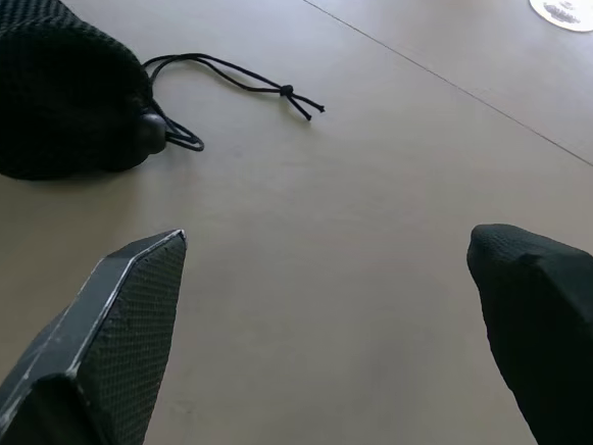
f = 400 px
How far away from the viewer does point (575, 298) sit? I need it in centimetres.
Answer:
6.2
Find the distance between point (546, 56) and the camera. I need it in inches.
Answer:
13.7
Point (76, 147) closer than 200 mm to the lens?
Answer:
Yes
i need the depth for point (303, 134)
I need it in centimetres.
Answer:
22.6
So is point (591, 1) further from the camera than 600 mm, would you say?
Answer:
No
